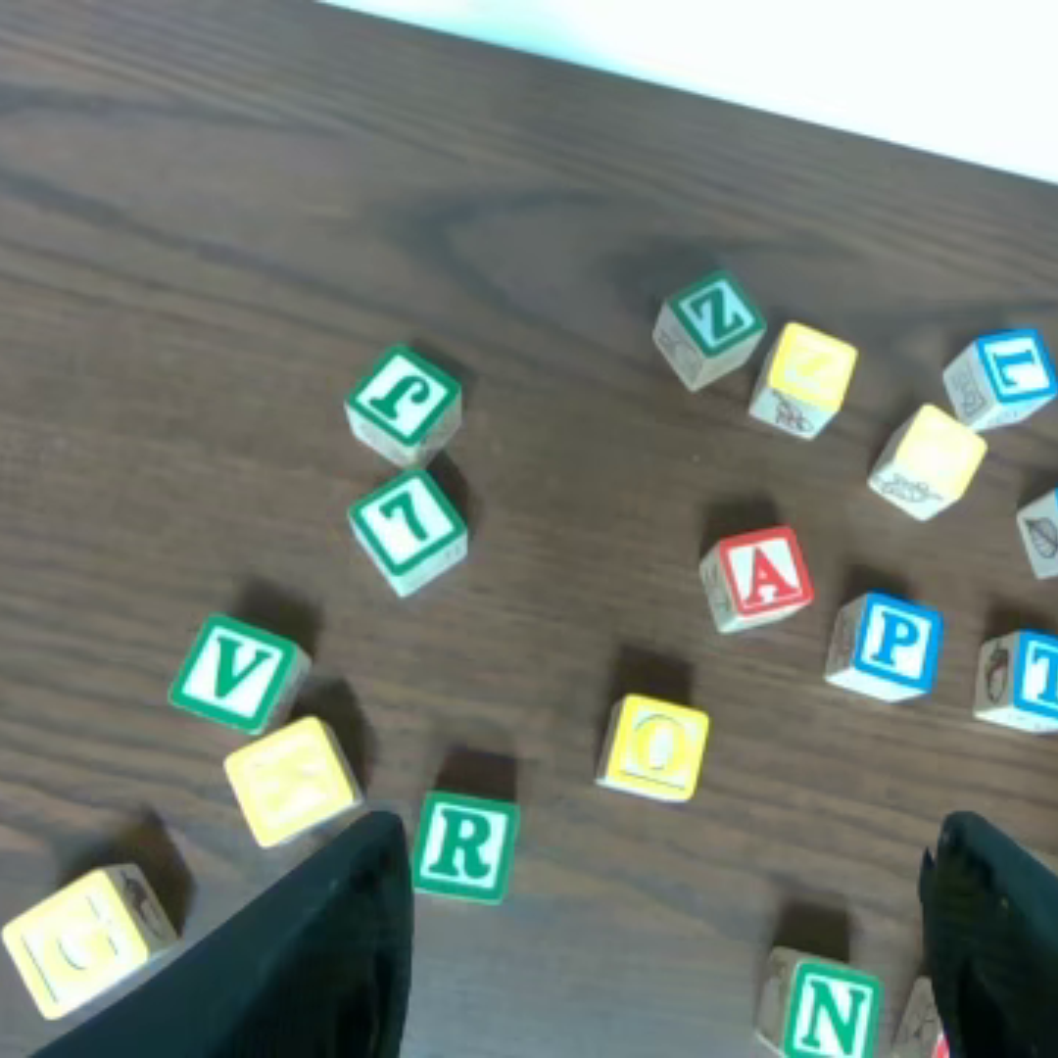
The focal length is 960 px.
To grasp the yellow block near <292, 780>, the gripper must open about 32 millimeters.
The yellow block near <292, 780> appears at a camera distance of 292 millimeters.
